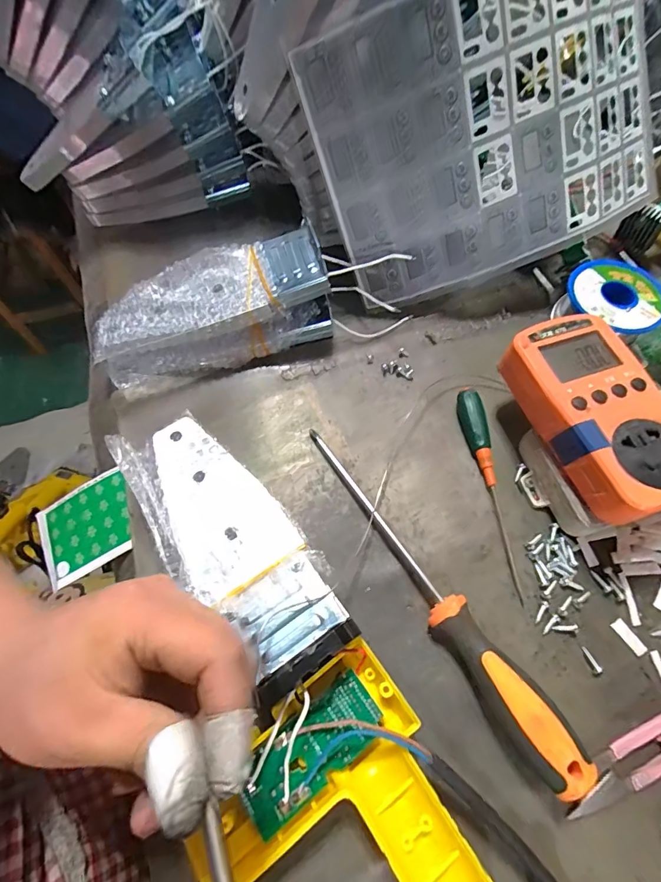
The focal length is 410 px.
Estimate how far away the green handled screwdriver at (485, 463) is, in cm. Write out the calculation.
Edges: (467, 388), (522, 604)
Actual size across the line of sight ~ 15.1 cm
Size in the image = sqrt((522 - 467)**2 + (604 - 388)**2) = 223 px
Distance from the camera = focal length * actual size / size in the image = 410 * 15.1 / 223 = 27.8 cm
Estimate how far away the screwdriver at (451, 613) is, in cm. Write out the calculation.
Edges: (310, 435), (592, 790)
Actual size across the line of sight ~ 27.2 cm
Size in the image = sqrt((592 - 310)**2 + (790 - 435)**2) = 453 px
Distance from the camera = focal length * actual size / size in the image = 410 * 27.2 / 453 = 24.6 cm
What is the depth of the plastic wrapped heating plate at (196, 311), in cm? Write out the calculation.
Edges: (92, 346), (327, 277)
Actual size across the line of sight ~ 18.7 cm
Size in the image = sqrt((327 - 92)**2 + (346 - 277)**2) = 245 px
Distance from the camera = focal length * actual size / size in the image = 410 * 18.7 / 245 = 31.3 cm
